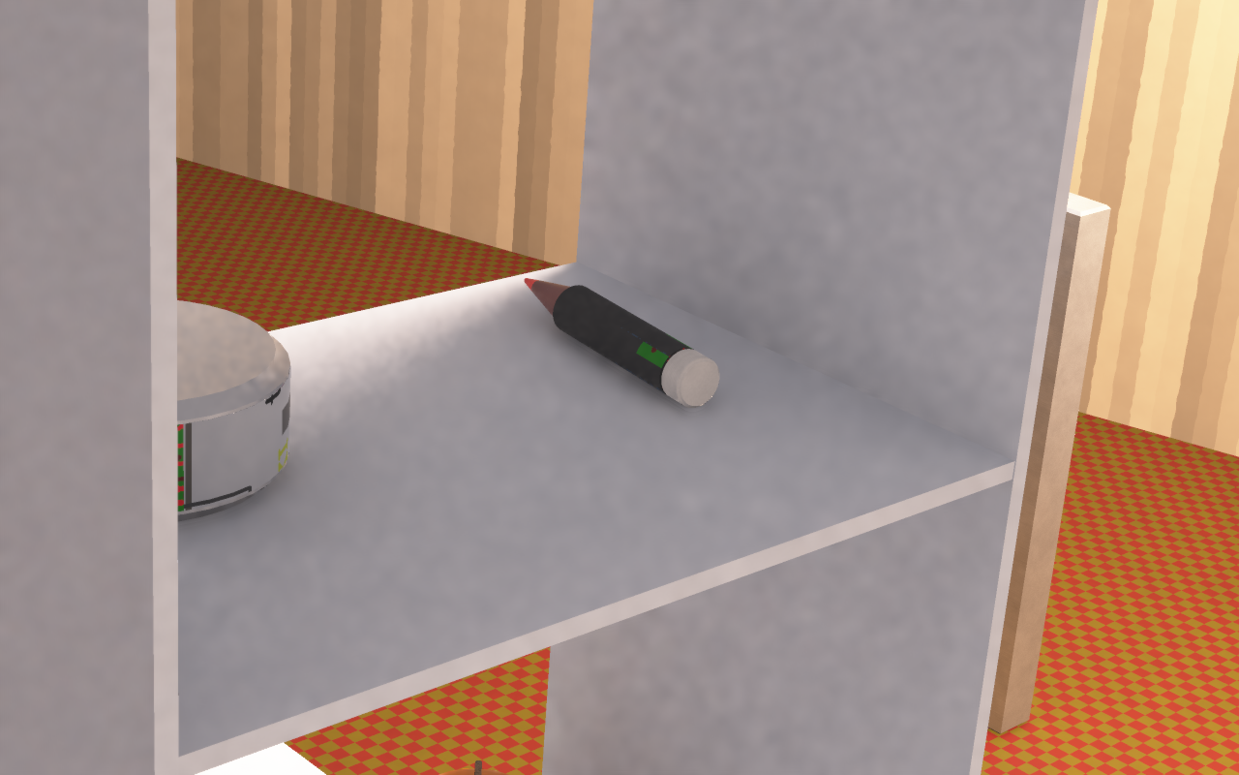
Length of the straight line joining the marker at (x=630, y=342) and the spot at (x=1072, y=248)? A rough figure will do.
About 211 cm.
Compute the depth of the marker at (x=630, y=342) in camera coordinates. A rough figure will do.
It's about 72 cm away.
What's the as-the-crow-flies distance from the spot at (x=889, y=572) to the spot at (x=655, y=666)? A rough figure will do.
13 cm
Would you say the spot at (x=640, y=52) is behind the spot at (x=1072, y=248), depth-wise, from the camera's view?
No.
Of the two, the spot at (x=367, y=721) and the spot at (x=655, y=666), which one is farther back?
I'd go with the spot at (x=367, y=721).
What is the distance between the spot at (x=640, y=52) and the spot at (x=367, y=721), measured point to point? A rough figure will do.
Around 224 cm.
